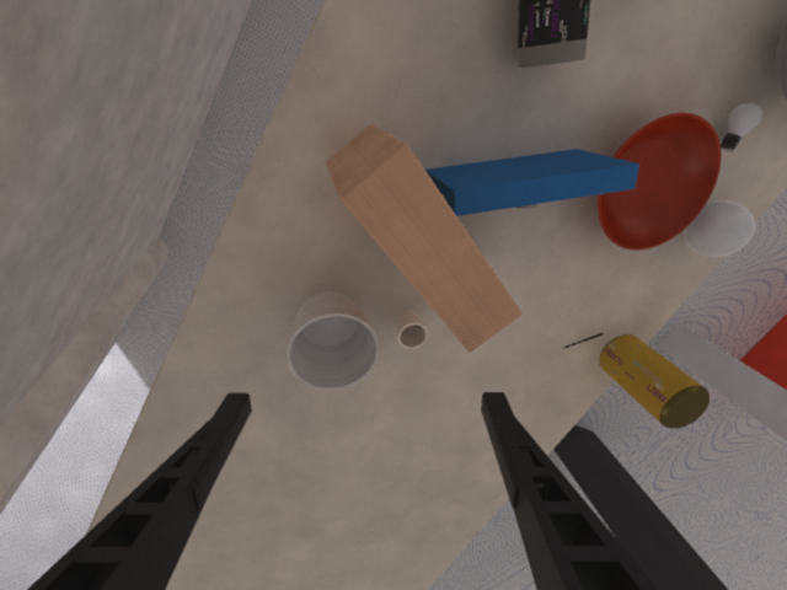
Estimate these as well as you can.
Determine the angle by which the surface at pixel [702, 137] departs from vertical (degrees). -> 33°
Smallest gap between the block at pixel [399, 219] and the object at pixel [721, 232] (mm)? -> 275mm
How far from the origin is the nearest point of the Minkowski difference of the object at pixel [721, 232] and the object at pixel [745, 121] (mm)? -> 54mm
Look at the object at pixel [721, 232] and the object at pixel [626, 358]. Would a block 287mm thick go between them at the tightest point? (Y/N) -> N
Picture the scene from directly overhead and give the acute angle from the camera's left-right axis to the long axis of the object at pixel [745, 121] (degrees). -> 74°
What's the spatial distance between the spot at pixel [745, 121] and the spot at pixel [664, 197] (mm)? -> 102mm
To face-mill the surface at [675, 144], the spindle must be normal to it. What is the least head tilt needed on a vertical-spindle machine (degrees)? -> 37°
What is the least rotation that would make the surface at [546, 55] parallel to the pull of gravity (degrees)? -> 52°
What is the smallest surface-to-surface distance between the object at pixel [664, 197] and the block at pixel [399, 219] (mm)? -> 144mm
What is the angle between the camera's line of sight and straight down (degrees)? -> 30°
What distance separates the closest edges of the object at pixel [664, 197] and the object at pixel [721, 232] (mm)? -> 10mm
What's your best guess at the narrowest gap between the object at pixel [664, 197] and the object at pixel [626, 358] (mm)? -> 148mm
